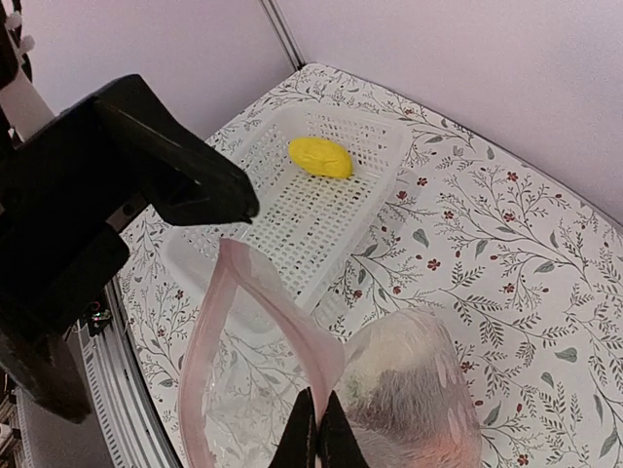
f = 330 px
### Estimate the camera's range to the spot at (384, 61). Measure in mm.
Around 584 millimetres.

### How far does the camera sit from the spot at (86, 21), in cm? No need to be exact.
The camera is 49 centimetres from the spot at (86, 21).

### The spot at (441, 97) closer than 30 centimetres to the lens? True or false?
false

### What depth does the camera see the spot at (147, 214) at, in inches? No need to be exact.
Somewhere near 28 inches.

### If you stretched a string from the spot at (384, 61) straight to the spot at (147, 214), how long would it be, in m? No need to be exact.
About 0.62 metres.

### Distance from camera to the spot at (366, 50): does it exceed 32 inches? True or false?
false

